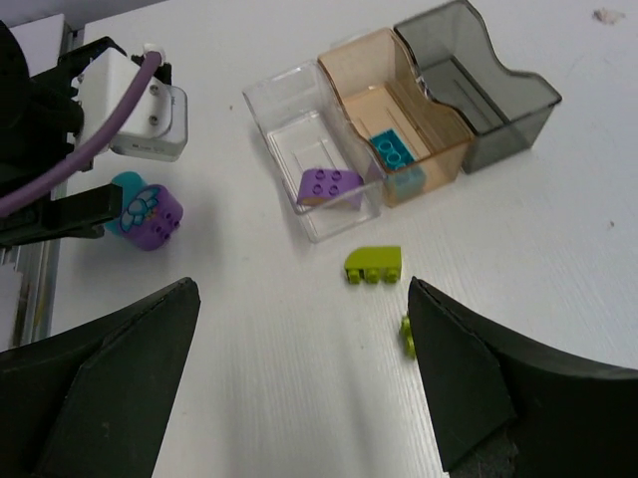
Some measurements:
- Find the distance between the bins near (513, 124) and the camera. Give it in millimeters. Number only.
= 323
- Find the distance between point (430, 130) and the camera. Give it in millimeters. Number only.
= 391
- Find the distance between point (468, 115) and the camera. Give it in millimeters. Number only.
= 408
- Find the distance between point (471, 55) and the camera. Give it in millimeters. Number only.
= 413
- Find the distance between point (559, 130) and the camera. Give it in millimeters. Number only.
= 384
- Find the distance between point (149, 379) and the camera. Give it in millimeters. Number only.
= 108
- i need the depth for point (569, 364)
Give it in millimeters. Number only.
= 72
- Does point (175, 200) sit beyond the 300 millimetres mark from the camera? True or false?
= True
